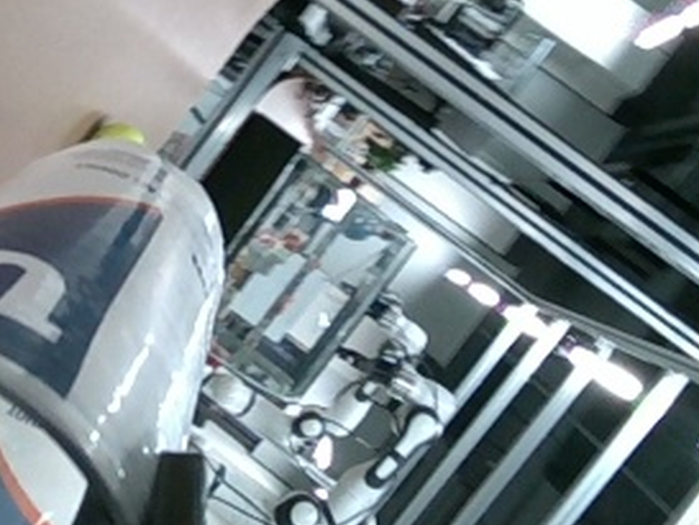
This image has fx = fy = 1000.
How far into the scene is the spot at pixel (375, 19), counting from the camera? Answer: 140.5 centimetres.
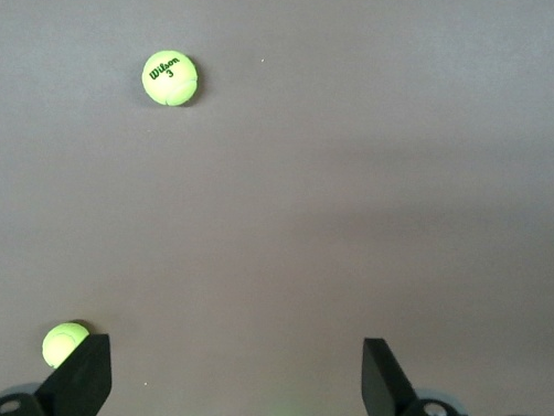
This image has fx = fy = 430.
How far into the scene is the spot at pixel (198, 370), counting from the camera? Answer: 68.1 centimetres.
